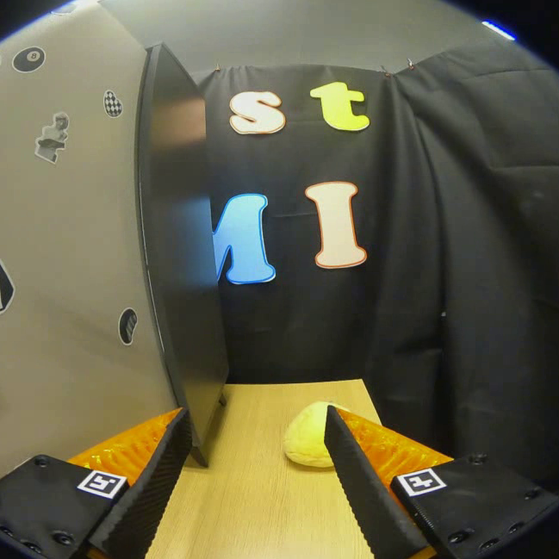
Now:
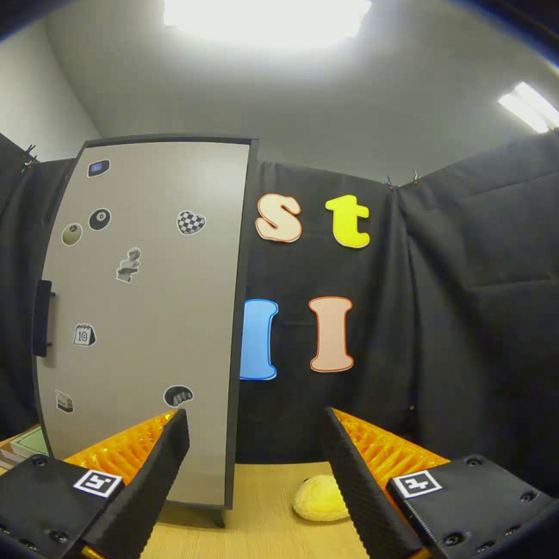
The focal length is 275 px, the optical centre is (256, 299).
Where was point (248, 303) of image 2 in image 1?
[232, 200]
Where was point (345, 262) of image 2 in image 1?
[344, 146]
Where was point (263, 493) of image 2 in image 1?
[254, 423]
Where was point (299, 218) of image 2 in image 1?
[280, 109]
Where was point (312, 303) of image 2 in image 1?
[309, 191]
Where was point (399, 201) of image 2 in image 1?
[398, 85]
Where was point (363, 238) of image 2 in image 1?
[362, 120]
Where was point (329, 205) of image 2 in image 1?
[315, 93]
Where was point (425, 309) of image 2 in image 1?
[446, 193]
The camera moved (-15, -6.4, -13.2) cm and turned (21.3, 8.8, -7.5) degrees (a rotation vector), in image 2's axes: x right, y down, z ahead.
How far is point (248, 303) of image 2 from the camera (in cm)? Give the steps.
Same point in image 1: (232, 200)
Lens distortion: too large to triangulate
Depth ≈ 96.7 cm
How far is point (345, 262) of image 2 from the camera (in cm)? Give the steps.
Same point in image 1: (344, 146)
Lens distortion: too large to triangulate
Depth ≈ 105.4 cm
